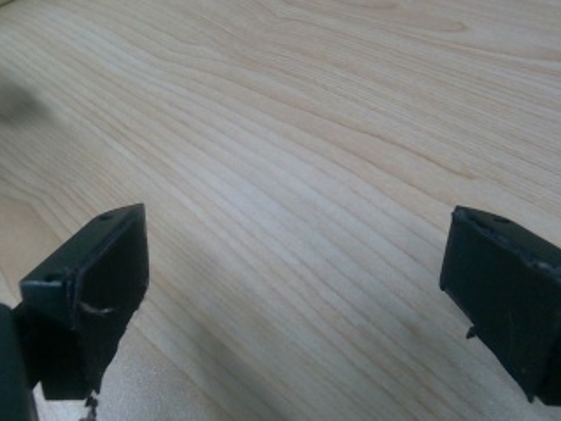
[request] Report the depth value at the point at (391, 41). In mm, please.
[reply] About 203 mm
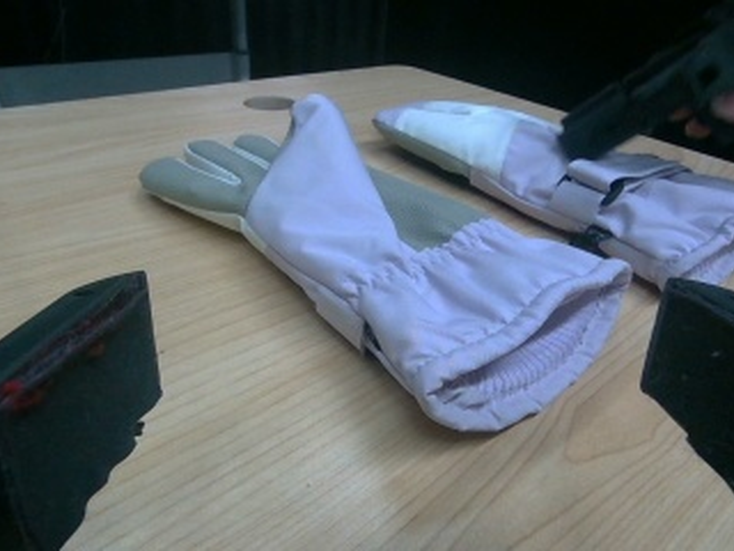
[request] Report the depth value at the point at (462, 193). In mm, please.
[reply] About 321 mm
